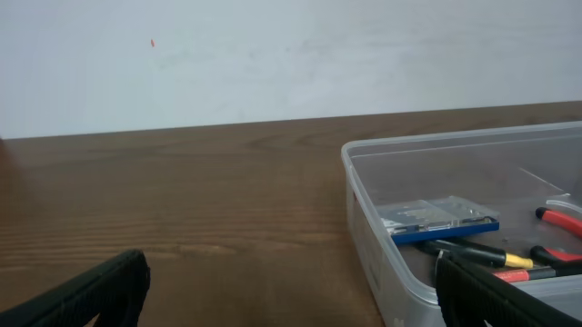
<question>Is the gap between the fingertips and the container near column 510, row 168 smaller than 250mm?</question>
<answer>No.</answer>
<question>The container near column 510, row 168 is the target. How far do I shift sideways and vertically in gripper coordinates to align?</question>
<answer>260mm right / 87mm down.</answer>
